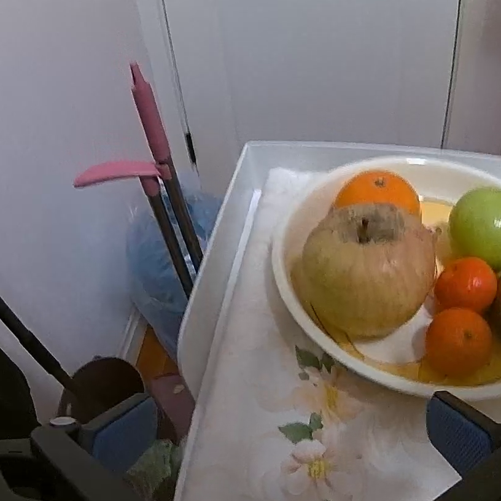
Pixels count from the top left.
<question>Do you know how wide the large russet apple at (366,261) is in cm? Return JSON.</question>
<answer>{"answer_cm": 6.7}</answer>
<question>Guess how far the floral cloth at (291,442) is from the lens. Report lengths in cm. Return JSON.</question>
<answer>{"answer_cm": 22.3}</answer>
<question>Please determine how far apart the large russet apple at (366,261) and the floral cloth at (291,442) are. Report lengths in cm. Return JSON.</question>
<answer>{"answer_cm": 9.7}</answer>
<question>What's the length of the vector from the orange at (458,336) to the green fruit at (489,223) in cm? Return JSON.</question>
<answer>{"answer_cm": 8.1}</answer>
